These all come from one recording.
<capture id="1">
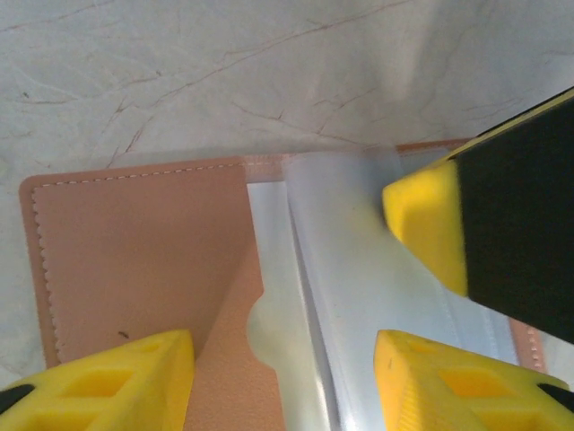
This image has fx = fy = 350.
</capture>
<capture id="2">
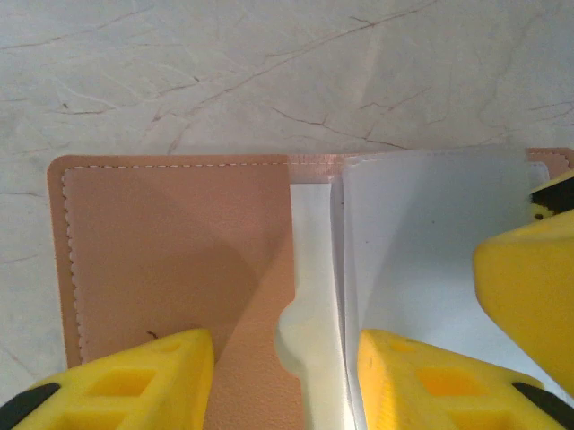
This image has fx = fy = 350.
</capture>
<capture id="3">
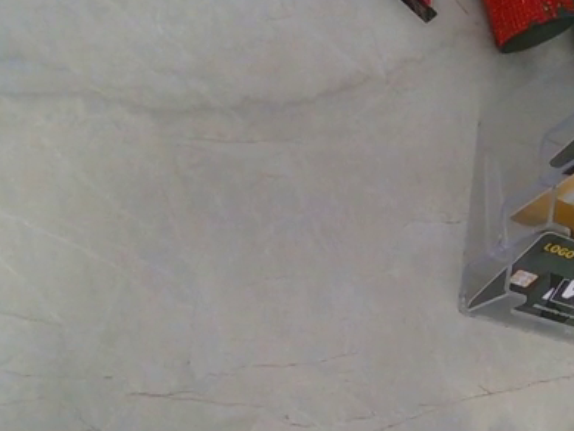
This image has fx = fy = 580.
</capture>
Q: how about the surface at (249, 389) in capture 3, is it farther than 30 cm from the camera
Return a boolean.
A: False
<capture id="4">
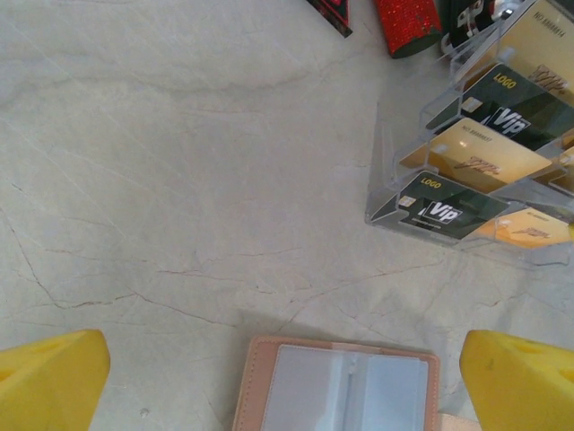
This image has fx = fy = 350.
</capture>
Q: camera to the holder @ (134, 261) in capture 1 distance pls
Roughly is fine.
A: Approximately 10 cm
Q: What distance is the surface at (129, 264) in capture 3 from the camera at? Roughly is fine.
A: Approximately 21 cm
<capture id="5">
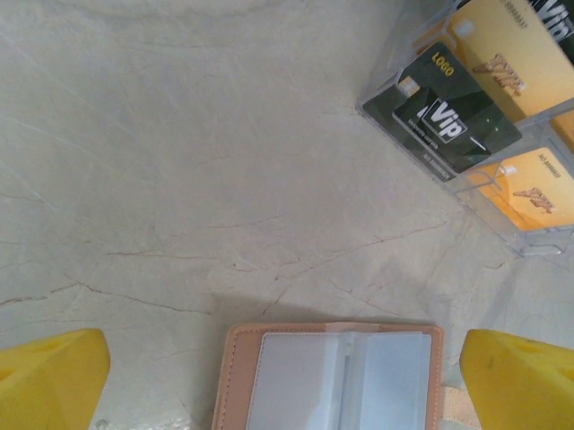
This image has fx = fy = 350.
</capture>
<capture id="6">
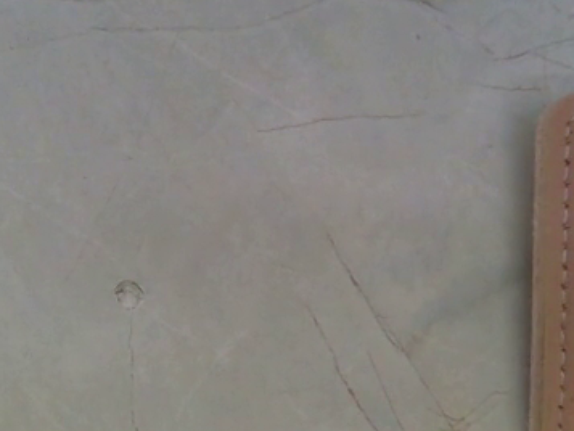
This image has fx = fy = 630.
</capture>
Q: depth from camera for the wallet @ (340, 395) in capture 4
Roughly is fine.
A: Approximately 23 cm
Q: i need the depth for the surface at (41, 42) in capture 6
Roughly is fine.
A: Approximately 9 cm
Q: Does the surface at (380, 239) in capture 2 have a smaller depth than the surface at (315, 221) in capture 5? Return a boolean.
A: True
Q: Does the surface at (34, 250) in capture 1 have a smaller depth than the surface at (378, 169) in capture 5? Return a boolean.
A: True
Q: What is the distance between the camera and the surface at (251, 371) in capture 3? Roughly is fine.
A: Approximately 22 cm
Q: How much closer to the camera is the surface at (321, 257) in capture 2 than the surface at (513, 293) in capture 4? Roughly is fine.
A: 21 cm
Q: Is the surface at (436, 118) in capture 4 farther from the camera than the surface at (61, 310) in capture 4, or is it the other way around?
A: The surface at (436, 118) in capture 4
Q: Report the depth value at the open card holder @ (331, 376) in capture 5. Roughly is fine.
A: Approximately 20 cm
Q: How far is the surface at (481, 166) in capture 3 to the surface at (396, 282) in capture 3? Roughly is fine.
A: Approximately 8 cm
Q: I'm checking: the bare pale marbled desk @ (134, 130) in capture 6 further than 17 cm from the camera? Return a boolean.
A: False
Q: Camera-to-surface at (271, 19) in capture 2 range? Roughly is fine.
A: Approximately 11 cm
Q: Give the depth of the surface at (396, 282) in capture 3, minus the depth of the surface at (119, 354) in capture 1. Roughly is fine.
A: 17 cm
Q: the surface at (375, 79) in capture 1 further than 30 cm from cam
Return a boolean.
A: False
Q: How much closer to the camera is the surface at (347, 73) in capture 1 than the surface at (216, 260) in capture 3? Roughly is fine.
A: 10 cm
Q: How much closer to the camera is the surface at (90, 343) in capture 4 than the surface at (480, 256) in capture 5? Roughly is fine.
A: 18 cm
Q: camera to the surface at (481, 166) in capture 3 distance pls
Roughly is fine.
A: Approximately 28 cm
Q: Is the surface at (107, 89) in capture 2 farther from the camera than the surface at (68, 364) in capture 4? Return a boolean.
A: True
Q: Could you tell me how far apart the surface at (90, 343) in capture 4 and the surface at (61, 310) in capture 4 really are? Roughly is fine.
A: Approximately 11 cm
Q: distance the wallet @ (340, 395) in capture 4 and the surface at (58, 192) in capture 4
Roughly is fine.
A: Approximately 21 cm
